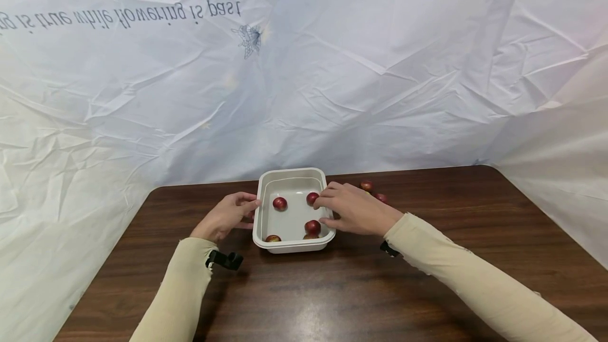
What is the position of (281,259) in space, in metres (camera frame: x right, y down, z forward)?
(-0.044, 0.210, 0.460)

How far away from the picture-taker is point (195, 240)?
358 millimetres

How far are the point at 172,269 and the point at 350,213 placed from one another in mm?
293

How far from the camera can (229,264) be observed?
1.229 feet

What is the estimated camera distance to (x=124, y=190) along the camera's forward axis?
565mm

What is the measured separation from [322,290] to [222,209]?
24.9 cm

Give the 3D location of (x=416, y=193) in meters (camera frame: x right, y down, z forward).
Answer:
(0.289, 0.067, 0.561)

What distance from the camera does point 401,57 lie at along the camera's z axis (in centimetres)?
36.7

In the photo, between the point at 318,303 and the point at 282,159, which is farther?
the point at 282,159

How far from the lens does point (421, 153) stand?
1.853ft

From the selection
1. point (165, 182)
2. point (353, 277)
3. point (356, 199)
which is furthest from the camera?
point (165, 182)

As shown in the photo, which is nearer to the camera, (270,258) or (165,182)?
(270,258)

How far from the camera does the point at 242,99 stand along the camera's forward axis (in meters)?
0.452

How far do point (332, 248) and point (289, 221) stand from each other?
120 millimetres

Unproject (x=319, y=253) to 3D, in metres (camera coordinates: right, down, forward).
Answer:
(0.036, 0.201, 0.473)

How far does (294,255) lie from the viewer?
47.0 centimetres

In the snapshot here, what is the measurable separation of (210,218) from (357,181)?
1.216 feet

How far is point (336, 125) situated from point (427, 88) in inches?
7.59

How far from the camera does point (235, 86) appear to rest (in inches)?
16.15

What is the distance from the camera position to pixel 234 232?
0.508 metres

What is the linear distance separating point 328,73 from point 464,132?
0.336 meters

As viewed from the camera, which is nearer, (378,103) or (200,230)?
(200,230)

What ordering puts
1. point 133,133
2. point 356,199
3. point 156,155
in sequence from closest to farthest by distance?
1. point 356,199
2. point 133,133
3. point 156,155
